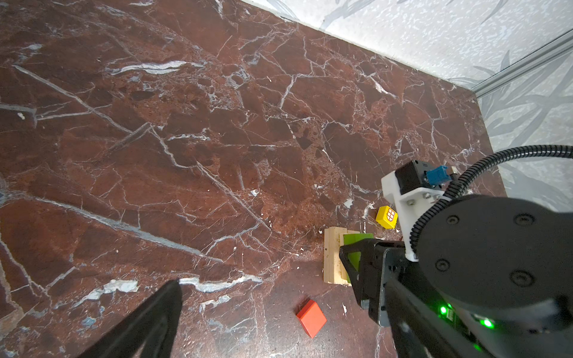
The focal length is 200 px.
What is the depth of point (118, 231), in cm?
23.6
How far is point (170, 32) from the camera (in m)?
0.325
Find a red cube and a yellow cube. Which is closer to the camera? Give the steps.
Red cube: at (311, 316), depth: about 27.6 cm
Yellow cube: at (386, 217), depth: about 36.5 cm
Depths: 27.6 < 36.5
Answer: red cube
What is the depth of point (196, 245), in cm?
26.2
